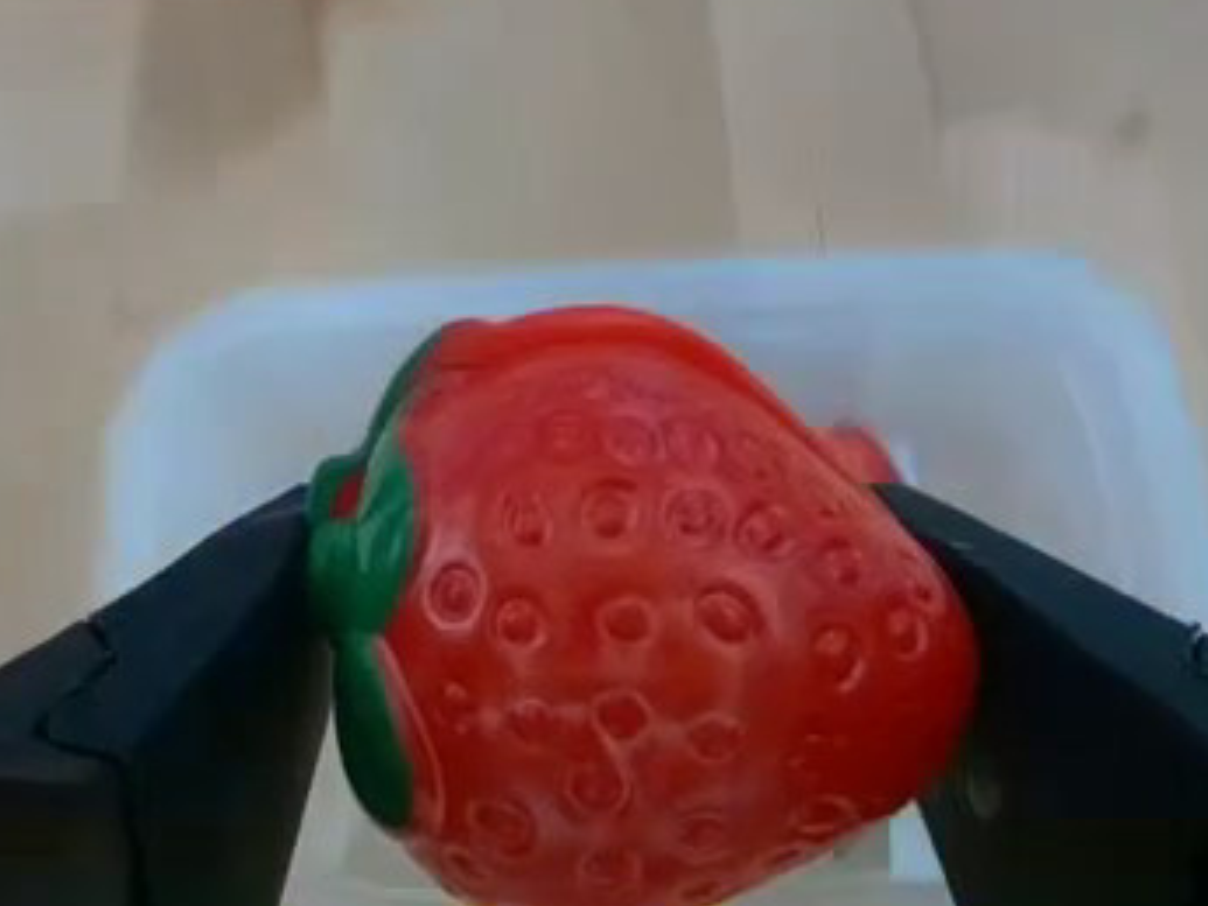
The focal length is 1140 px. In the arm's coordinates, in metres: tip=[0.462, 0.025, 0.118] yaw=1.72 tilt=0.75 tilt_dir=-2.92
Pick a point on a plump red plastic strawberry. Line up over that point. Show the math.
Plump red plastic strawberry: at (639, 617)
Spot straight below the gripper: (612, 538)
Offset right in the image ≈ 0.001 m
Offset up in the image ≈ -0.013 m
Image right, in the arm's axes = (cos(yaw), sin(yaw)) = (cos(1.72), sin(1.72)) = (-0.149, 0.989)
Image up, in the arm's axes = (-sin(yaw), cos(yaw)) = (-0.989, -0.149)
Move = offset right × image right + offset up × image up = 0.001 × (-0.149, 0.989) + (-0.013) × (-0.989, -0.149) = (0.013, 0.003) m
Goal = tip + move = (0.462, 0.025) + (0.013, 0.003) = (0.475, 0.028) m
Length of the move = √(0.013² + 0.003²) = 0.013 m
Lined up already (within 0.02 m)? 0.013 < 0.02, so yes
